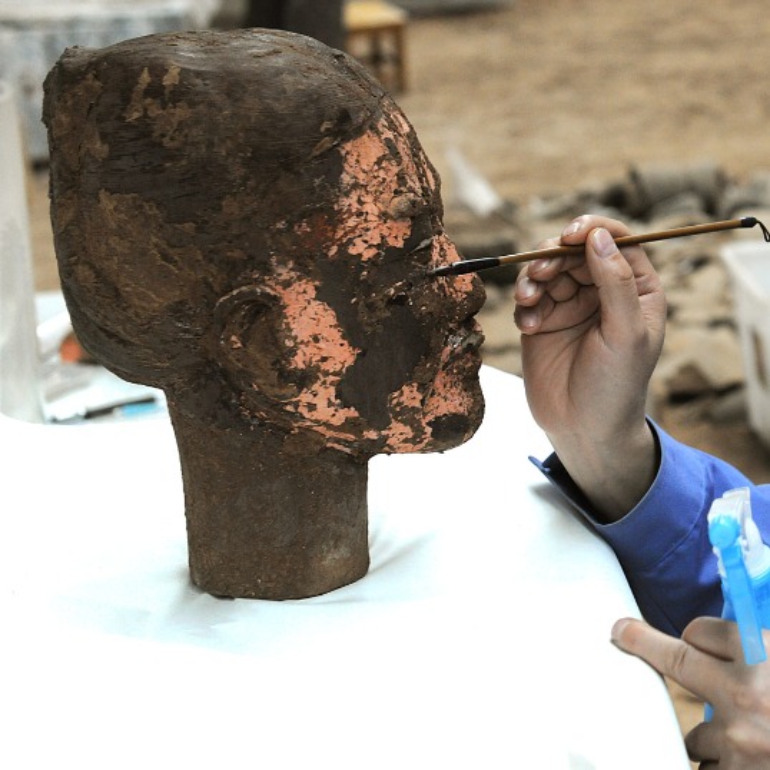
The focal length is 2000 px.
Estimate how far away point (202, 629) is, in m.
1.12
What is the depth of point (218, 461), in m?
1.15
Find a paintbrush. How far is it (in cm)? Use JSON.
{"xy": [580, 248], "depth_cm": 115.7}
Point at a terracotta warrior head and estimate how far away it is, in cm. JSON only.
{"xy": [264, 284], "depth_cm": 107.8}
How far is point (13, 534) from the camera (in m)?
1.20
